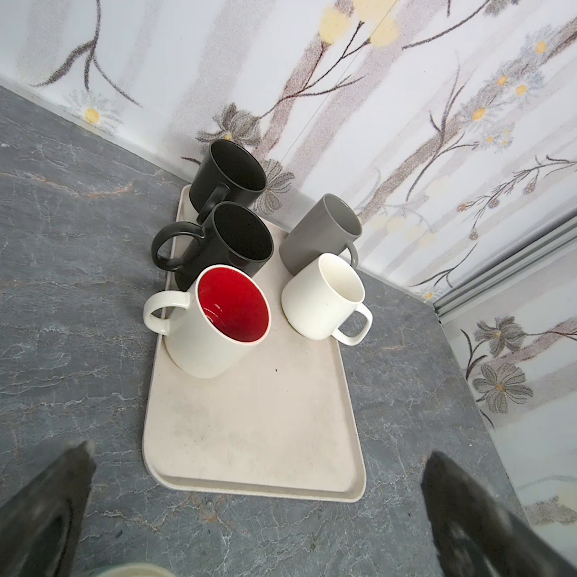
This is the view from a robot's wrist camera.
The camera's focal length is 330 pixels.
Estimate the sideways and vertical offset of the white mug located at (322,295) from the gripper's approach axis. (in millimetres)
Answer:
right: 91 mm, then down: 127 mm
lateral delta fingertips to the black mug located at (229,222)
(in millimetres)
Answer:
left: 26 mm
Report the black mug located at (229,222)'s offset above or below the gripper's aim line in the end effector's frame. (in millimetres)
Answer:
down: 38 mm
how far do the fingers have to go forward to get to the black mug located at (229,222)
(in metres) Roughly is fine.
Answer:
0.32 m
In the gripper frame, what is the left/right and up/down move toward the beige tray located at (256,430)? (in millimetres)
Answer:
right: 4 mm, then down: 209 mm
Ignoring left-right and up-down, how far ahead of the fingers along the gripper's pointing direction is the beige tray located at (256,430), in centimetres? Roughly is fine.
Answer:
19 cm
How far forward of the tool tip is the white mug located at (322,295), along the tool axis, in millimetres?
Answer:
310 mm
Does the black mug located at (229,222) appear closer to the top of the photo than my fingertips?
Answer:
yes
